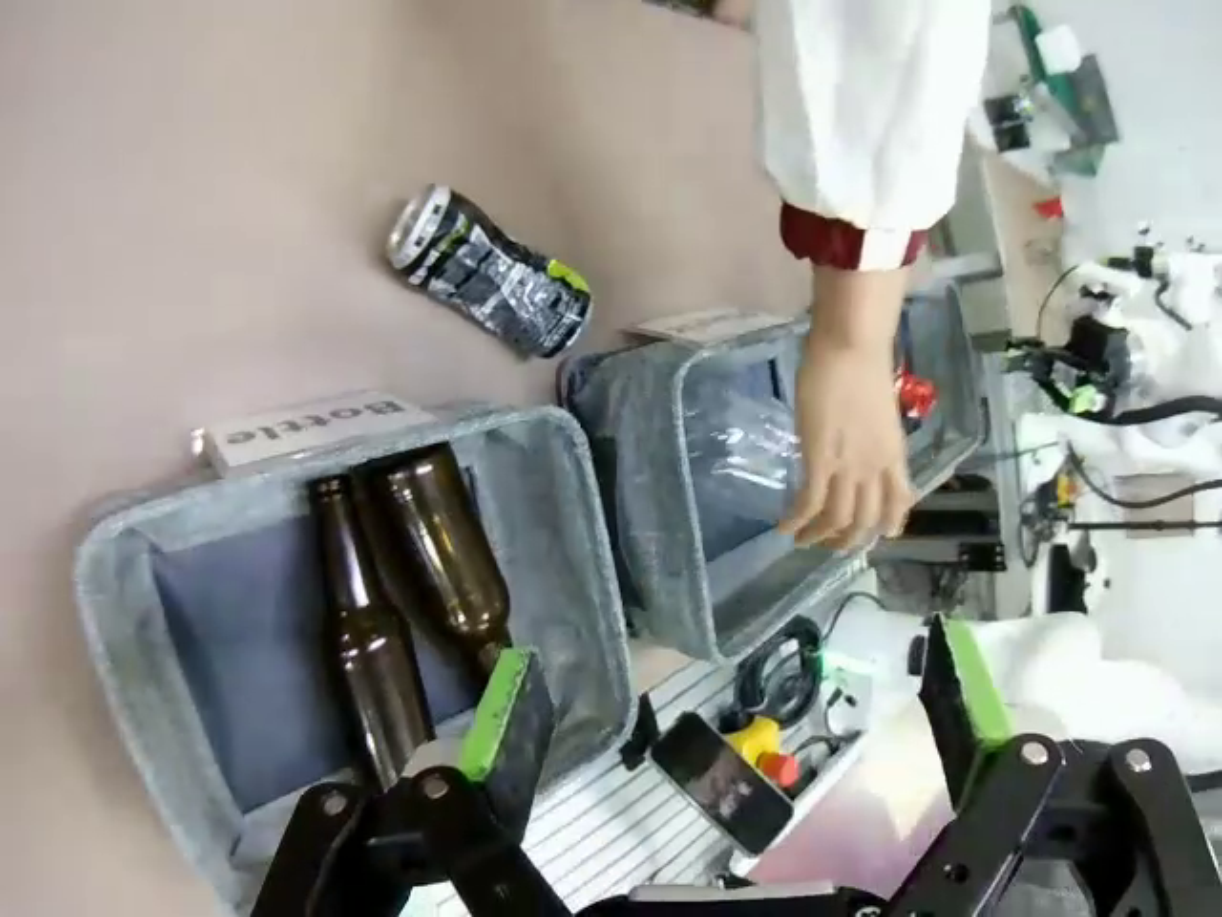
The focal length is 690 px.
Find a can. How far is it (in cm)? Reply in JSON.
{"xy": [447, 247], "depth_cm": 38.2}
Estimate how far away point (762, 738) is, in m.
0.781
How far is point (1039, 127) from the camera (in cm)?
164.5
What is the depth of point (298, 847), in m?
0.081
